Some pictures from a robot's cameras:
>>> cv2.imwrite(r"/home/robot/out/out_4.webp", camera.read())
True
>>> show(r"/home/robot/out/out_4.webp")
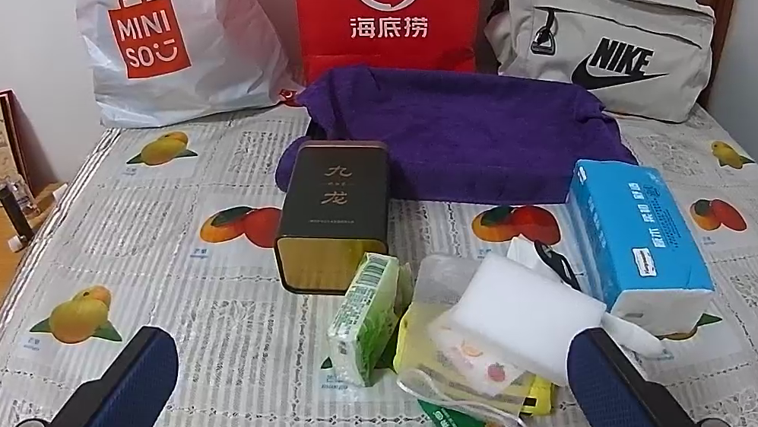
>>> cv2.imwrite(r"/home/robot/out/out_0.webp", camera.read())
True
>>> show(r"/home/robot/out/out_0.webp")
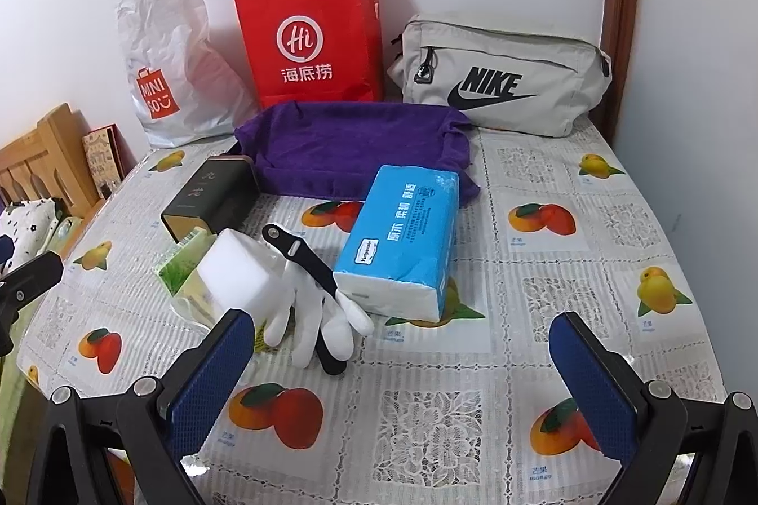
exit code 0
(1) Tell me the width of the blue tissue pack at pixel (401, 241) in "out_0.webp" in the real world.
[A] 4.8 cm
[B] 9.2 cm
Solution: B
